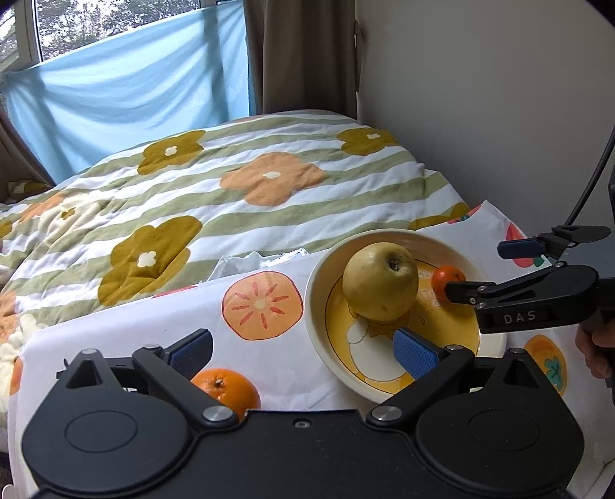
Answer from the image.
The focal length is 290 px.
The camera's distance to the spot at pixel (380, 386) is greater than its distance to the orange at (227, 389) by 4 cm.
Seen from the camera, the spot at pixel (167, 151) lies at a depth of 94 cm.
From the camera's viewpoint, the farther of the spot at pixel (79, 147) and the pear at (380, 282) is the spot at pixel (79, 147).
